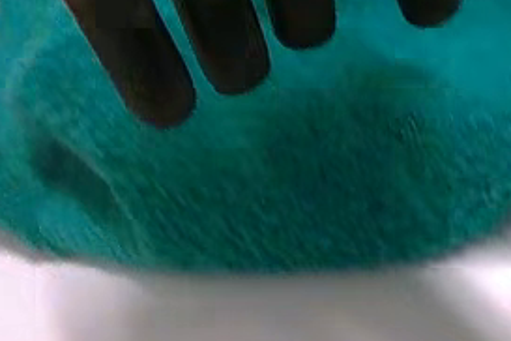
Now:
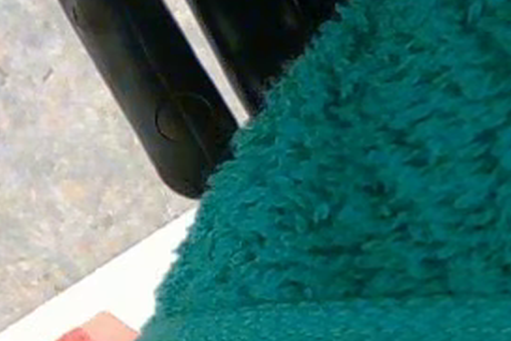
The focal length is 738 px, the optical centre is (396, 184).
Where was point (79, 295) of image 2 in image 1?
out of view
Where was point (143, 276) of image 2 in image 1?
out of view
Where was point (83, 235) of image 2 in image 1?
out of view
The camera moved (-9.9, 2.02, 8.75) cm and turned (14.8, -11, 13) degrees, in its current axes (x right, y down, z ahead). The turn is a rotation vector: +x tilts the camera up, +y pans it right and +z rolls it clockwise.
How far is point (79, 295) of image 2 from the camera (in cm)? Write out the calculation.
Match in image 1: out of view, so can't triangulate
Depth ≈ 58.1 cm
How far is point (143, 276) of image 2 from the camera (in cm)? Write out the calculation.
Match in image 1: out of view, so can't triangulate
Depth ≈ 56.2 cm
